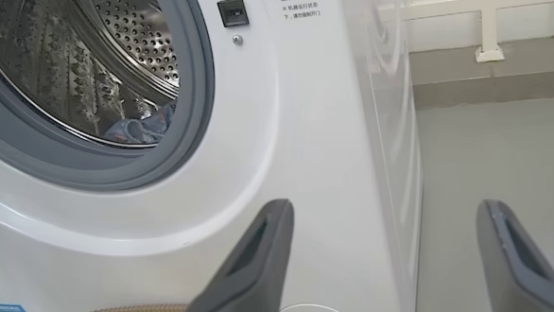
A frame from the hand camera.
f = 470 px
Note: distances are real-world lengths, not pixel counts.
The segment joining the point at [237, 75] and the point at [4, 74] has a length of 33 centimeters.
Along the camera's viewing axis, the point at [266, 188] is 45 centimeters out.
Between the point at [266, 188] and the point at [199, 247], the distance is 12 centimeters.
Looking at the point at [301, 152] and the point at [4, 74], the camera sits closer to the point at [301, 152].
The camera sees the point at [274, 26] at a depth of 36 centimeters.
